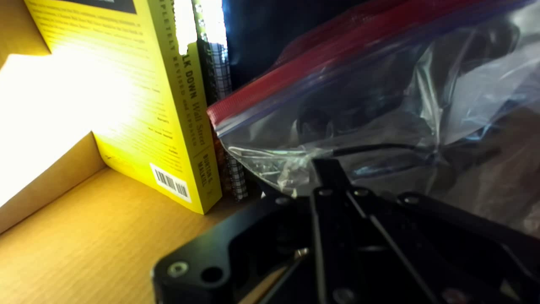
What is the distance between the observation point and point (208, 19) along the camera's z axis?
0.21 metres

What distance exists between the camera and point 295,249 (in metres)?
0.12

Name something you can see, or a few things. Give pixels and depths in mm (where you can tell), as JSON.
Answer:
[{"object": "clear plastic bag", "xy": [380, 105]}, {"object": "yellow book", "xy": [127, 105], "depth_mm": 267}, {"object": "spiral notebook", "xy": [232, 169], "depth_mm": 283}, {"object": "cardboard box", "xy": [51, 248], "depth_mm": 295}]

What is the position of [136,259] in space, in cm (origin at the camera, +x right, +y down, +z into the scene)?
(-12.2, 9.6, 28.0)

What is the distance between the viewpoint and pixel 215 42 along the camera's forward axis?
217 mm

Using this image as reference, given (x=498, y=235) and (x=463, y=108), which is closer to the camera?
(x=498, y=235)

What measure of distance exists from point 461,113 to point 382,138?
4.1cm

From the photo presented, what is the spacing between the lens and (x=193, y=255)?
92 millimetres

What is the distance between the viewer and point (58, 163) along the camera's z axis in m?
0.33

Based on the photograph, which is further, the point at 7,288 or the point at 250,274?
the point at 7,288

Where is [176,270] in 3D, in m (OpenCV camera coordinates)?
(-0.026, 0.032, 0.085)

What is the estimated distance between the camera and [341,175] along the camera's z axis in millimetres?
150

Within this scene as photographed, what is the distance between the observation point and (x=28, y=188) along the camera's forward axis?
307 millimetres

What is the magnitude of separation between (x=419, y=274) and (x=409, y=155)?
106mm

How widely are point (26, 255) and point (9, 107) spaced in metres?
0.14

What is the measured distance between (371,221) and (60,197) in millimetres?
355

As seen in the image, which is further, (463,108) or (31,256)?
(31,256)

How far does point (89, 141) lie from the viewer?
350 mm
